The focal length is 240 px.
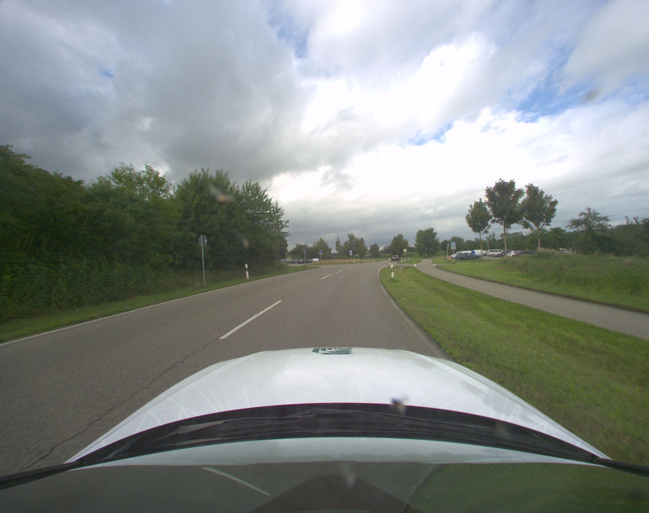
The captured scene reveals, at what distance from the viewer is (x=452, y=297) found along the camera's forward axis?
9083 mm

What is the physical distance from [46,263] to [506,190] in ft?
93.0

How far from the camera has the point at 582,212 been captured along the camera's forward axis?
27.2 meters

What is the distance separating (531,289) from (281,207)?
69.2ft

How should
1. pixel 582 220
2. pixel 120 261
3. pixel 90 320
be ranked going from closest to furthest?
pixel 90 320
pixel 120 261
pixel 582 220

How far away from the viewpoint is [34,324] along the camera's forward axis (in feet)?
19.7

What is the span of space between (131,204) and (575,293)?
1948 centimetres

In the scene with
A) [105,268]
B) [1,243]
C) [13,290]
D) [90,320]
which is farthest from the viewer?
[105,268]

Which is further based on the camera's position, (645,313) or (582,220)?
(582,220)

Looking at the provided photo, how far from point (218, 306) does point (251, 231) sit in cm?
1535

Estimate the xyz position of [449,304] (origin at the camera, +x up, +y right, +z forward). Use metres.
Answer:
(-1.55, 3.79, 7.62)

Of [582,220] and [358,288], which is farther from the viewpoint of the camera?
[582,220]

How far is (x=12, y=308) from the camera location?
631 centimetres

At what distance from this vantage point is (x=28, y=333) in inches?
192

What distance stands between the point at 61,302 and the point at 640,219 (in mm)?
59733

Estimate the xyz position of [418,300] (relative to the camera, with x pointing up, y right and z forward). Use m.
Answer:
(-1.48, 2.98, 8.08)

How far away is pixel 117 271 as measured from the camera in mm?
9685

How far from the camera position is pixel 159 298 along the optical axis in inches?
354

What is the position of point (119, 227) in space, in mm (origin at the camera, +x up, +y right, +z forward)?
(1205, -9353, 10835)

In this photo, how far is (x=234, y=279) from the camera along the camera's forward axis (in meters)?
17.5

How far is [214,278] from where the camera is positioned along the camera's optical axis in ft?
52.7

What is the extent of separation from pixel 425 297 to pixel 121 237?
14467 millimetres

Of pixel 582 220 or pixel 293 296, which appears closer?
pixel 293 296
